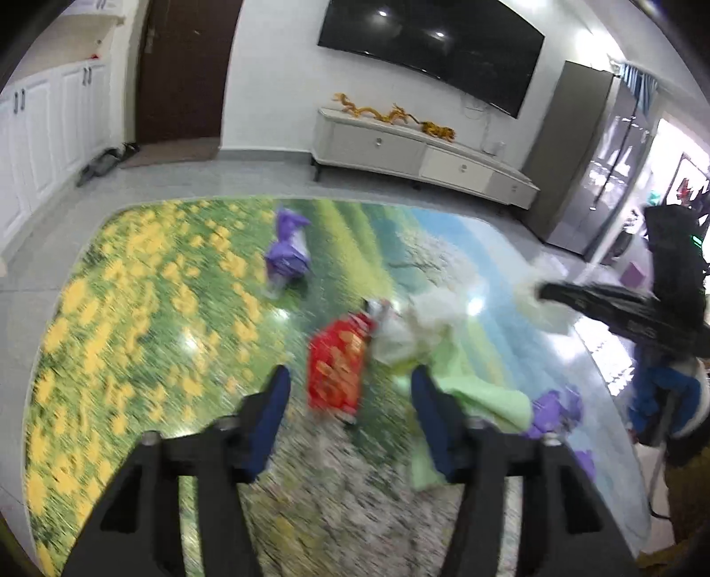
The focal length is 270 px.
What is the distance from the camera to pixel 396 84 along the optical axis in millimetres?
1322

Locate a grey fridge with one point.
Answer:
(590, 169)

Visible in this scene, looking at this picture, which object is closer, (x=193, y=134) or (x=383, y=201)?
(x=383, y=201)

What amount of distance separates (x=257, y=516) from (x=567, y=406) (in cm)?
20.4

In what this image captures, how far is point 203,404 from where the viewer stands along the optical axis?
135 millimetres

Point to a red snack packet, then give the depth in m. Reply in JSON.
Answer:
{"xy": [337, 369], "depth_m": 0.154}

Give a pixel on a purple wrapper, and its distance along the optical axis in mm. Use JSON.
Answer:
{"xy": [286, 258], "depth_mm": 194}

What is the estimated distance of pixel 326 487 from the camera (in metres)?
0.121

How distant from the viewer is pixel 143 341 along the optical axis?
14.8 centimetres

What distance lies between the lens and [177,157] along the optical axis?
4.727 feet

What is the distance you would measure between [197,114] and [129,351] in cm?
239.5

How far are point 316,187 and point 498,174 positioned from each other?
133.3cm

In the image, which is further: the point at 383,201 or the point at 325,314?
the point at 383,201

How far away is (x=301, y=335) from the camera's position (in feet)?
0.614

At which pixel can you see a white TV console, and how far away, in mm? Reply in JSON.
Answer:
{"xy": [422, 156], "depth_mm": 1475}

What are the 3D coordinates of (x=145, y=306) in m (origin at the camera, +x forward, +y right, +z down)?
(0.167, -0.158, 0.006)

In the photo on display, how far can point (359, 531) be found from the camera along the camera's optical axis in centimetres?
10.6

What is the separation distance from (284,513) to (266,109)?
1.833 meters

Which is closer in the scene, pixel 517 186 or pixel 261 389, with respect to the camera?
pixel 261 389

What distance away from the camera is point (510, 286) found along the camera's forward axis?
0.983 ft

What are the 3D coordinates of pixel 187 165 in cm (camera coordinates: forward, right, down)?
(138.0, -105.9, -86.8)
